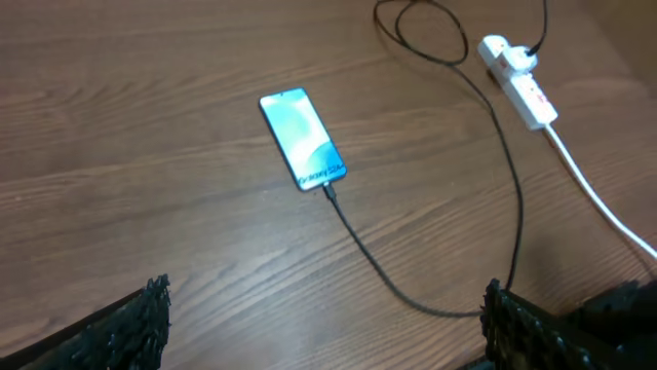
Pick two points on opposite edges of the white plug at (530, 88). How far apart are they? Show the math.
Real size ≈ 20.1 cm
Endpoints: (495, 35), (552, 121)
Size in pixels = sqrt((552 - 495)^2 + (121 - 35)^2) = 103 px
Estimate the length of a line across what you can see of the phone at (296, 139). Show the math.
Real size ≈ 7.5 cm
Endpoints: (279, 148), (324, 127)
Size in pixels = sqrt((324 - 279)^2 + (148 - 127)^2) = 50 px
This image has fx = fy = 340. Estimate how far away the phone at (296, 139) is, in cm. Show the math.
Distance = focal length * real size / size in pixels = 340 * 7.5 / 50 = 51.0 cm
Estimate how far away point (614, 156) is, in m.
0.64
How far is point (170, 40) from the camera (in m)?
0.51
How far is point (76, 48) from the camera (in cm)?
46.4
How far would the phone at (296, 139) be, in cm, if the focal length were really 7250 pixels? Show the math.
Distance = focal length * real size / size in pixels = 7250 * 7.5 / 50 = 1087.5 cm
